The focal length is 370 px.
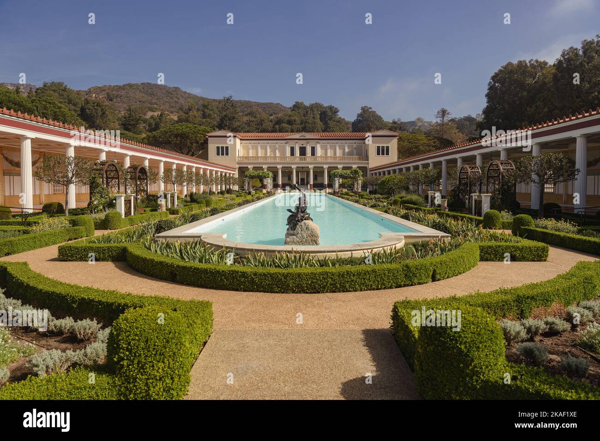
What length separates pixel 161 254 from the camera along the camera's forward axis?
7.45 m

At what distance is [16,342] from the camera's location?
3975 millimetres

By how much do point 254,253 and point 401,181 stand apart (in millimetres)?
23763

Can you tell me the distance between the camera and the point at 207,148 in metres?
54.8

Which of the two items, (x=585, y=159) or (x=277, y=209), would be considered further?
(x=277, y=209)

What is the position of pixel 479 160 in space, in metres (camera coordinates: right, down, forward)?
(11.05, -3.68, 22.69)

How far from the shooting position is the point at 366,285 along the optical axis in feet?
19.4

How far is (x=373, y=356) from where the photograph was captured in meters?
3.61

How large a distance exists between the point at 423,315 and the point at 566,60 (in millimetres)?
37895

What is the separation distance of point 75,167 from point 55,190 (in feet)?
35.0

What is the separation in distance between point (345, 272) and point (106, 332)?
11.1ft

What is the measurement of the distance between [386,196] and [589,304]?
961 inches

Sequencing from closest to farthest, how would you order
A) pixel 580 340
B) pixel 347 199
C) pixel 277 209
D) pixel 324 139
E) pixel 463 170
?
pixel 580 340 → pixel 463 170 → pixel 277 209 → pixel 347 199 → pixel 324 139

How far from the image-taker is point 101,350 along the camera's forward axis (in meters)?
3.55

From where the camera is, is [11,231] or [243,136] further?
[243,136]

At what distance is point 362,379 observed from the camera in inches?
125

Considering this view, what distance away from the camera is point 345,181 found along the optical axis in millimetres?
42906

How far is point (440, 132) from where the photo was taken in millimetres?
78625

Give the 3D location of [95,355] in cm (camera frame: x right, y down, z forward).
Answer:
(-193, 128, 349)

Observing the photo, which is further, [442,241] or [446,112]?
[446,112]

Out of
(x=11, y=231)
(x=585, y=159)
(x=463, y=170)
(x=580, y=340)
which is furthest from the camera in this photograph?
(x=463, y=170)

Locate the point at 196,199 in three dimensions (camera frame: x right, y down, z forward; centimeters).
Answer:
(-731, -146, 2614)

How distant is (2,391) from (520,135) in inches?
812
